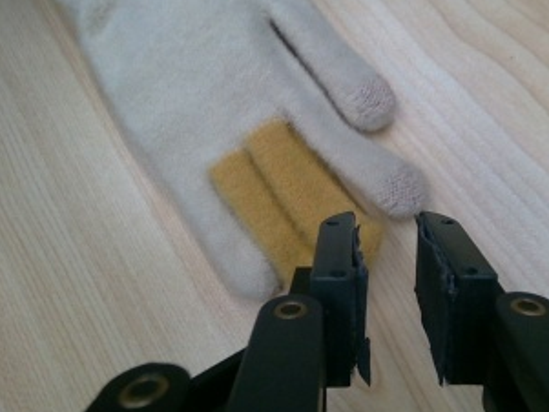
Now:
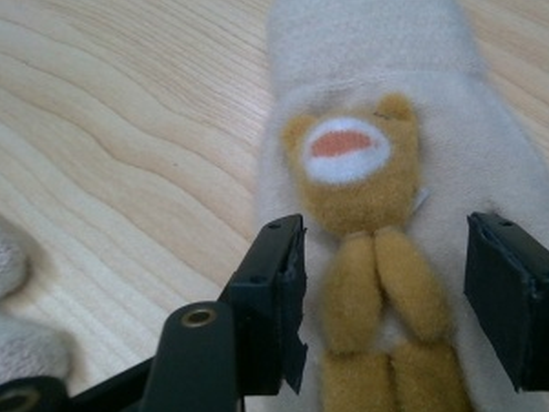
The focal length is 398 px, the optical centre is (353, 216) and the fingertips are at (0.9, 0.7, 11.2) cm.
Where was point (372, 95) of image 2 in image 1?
out of view
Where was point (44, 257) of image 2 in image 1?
[400, 108]
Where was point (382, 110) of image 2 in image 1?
out of view
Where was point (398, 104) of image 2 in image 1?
out of view
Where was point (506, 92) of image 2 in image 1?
out of view
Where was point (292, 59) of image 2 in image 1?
out of view
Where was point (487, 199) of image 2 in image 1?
out of view
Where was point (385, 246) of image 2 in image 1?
out of view
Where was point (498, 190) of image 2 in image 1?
out of view
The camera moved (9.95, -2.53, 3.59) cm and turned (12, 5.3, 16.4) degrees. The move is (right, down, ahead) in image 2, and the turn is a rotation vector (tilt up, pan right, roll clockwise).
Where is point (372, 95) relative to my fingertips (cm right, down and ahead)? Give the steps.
Same point in image 1: out of view, so can't triangulate
Depth by eye: about 13.2 cm
Right of the camera = (x - centre x) * depth / focal length = (372 - 353) * 13.2 / 398 = 0.6 cm
Down from the camera = (y - centre y) * depth / focal length = (95 - 216) * 13.2 / 398 = -4.0 cm
Offset = (right, down, depth) - fingertips = (0.6, -4.0, 13.2) - (0.9, 0.7, 11.2) = (-0.3, -4.7, 2.0) cm
Between the fingers? no
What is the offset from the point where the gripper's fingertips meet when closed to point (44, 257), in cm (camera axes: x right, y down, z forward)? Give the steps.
Same point in image 1: (400, 108)
Lens distortion: small
With the camera's turn undone = (400, 108) rotated by (-12, -5.3, -16.4) degrees = (343, 190)
Parallax in x = 343 - 44 = 299 px
Pixels from centre = 343 - 353 = -10 px
Depth = (focal length * move right - pixels from centre * move ahead) / parallax = (398 * 9.95 - (-10) * 3.59) / 299 = (3960.1 - (-35.9)) / 299 = 3996 / 299 = 13.4 cm
Right of the camera = (x - centre x) * depth / focal length = (44 - 353) * 13.4 / 398 = -10.4 cm
Down from the camera = (y - centre y) * depth / focal length = (257 - 216) * 13.4 / 398 = 1.4 cm
Offset = (right, down, depth) - fingertips = (-10.4, 1.4, 13.4) - (0.9, 0.7, 11.2) = (-11.3, 0.7, 2.2) cm
Between the fingers? no
